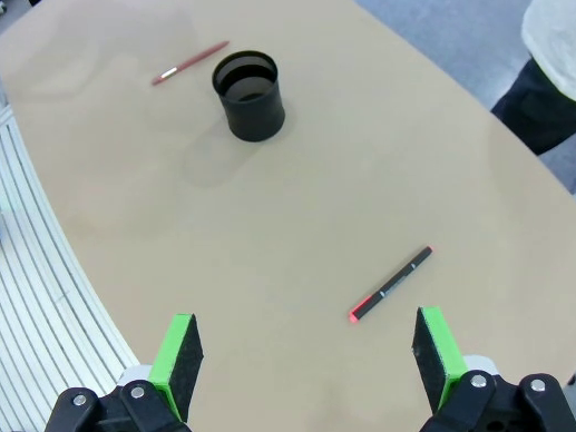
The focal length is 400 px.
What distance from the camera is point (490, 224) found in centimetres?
49.1

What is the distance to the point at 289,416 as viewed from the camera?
440 millimetres

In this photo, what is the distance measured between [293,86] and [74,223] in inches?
15.11

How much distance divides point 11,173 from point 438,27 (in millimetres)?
1924

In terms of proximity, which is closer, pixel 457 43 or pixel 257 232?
pixel 257 232

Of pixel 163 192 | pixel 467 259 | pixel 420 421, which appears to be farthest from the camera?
pixel 163 192

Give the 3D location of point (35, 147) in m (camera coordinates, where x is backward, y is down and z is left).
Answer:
(-0.591, -0.113, 0.431)

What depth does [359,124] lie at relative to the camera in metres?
0.55

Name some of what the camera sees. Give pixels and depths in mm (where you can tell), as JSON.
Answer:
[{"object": "holder", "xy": [249, 97]}, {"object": "brown table", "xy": [312, 186], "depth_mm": 529}]

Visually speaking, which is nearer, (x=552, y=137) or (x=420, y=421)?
(x=420, y=421)

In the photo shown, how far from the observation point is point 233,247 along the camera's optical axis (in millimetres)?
511

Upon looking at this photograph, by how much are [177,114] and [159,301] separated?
0.906ft

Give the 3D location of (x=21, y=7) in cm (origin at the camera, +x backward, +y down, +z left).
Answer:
(-212.6, -143.7, 187.9)

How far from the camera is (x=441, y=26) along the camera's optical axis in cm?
179.5

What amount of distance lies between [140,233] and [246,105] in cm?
22.3

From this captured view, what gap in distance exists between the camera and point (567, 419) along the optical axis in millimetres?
69

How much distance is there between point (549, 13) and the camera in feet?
1.99

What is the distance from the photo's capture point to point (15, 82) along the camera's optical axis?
0.65 metres
